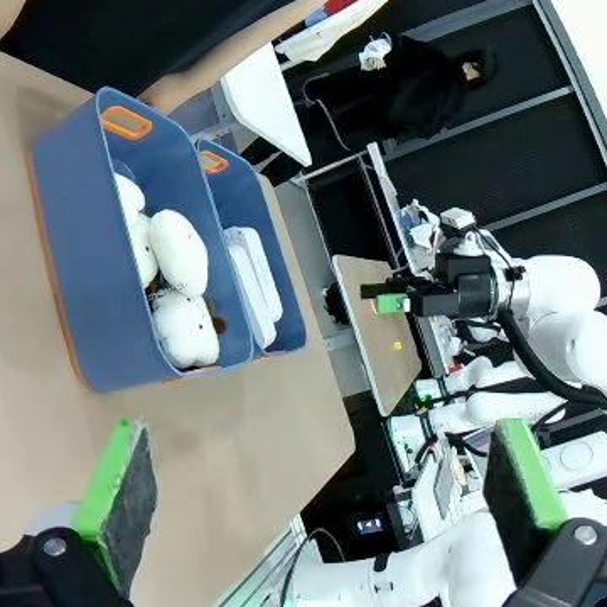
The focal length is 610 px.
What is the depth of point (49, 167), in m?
0.53
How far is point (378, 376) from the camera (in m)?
2.23
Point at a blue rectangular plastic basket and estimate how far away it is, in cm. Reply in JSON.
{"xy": [73, 255], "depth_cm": 51.1}
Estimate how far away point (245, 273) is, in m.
0.73
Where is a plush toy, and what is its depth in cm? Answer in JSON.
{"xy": [179, 248], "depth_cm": 60.6}
